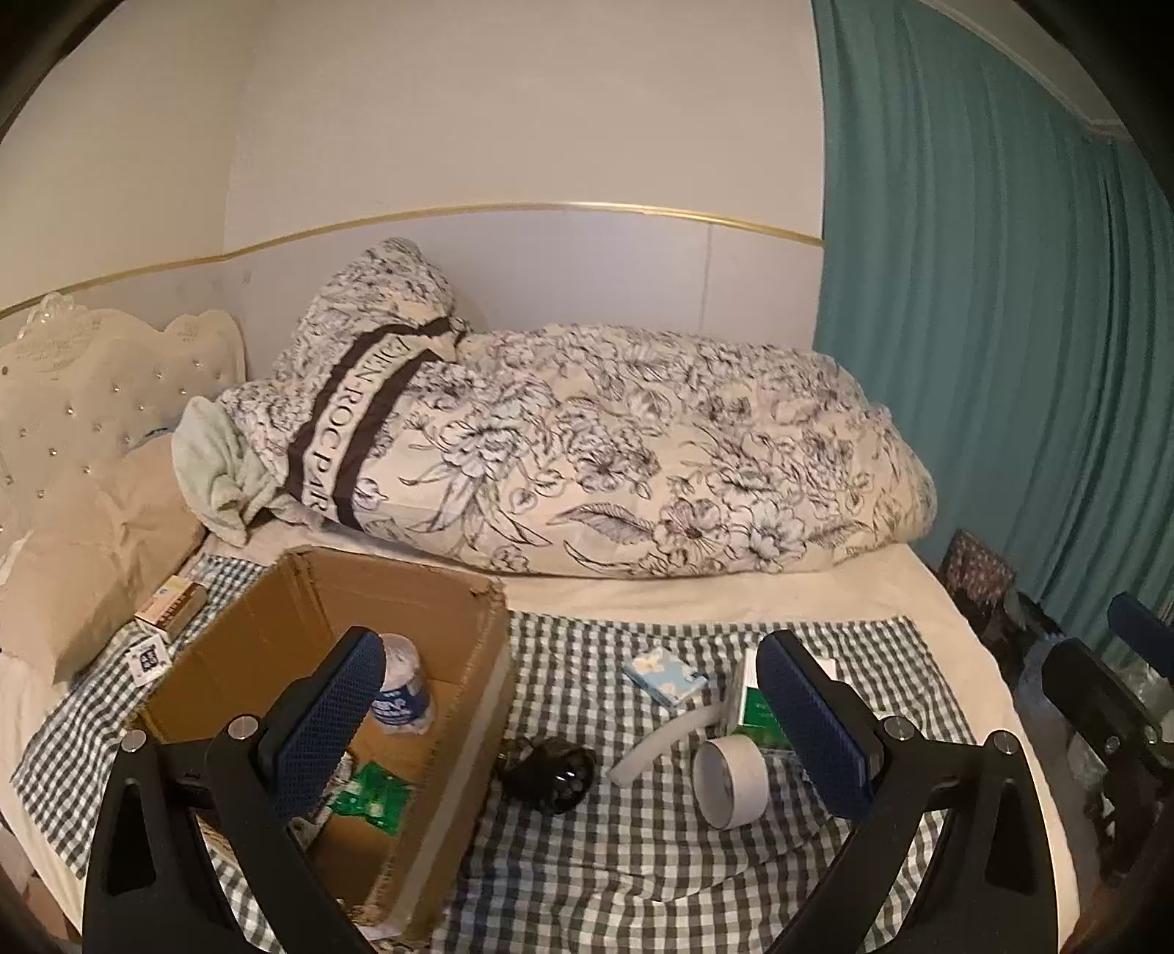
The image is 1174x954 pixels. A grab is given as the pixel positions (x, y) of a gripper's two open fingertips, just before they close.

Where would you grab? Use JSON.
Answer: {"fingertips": [[635, 702], [690, 659]]}

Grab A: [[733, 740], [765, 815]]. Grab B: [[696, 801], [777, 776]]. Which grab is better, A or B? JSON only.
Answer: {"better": "B", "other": "blocked"}

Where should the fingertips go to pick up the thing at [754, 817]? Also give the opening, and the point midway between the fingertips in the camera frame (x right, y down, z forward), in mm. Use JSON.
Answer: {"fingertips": [[692, 785], [773, 769]], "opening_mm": 73, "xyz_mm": [133, 220, 298]}

